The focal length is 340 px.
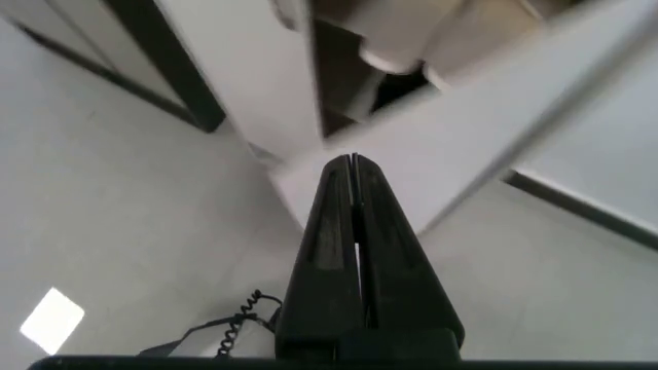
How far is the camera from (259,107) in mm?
747

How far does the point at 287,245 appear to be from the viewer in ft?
2.965

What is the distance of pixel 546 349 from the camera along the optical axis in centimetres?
77.9

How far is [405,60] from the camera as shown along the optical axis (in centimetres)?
41.9

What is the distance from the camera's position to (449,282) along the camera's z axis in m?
0.840

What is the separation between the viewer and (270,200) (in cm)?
94.0

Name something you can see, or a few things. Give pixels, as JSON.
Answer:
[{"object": "black cable", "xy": [234, 323]}, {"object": "door", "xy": [464, 144]}]

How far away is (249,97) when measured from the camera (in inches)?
28.76

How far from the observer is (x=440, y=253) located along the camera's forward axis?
33.68 inches
